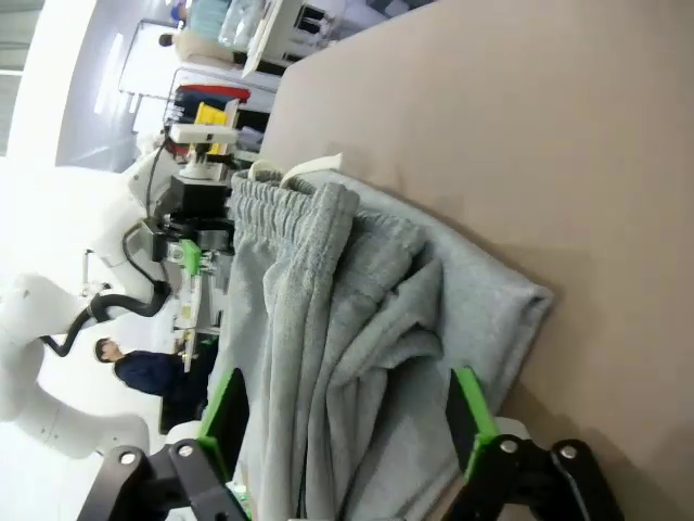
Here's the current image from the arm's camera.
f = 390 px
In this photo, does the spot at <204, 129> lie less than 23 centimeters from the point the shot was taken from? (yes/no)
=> No.
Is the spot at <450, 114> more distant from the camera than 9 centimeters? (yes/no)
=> Yes.
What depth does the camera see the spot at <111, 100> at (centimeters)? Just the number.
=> 377.4
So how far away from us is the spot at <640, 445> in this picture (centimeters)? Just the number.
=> 8.1
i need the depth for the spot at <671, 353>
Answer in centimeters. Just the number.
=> 7.9
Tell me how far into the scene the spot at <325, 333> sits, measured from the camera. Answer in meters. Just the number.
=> 0.149
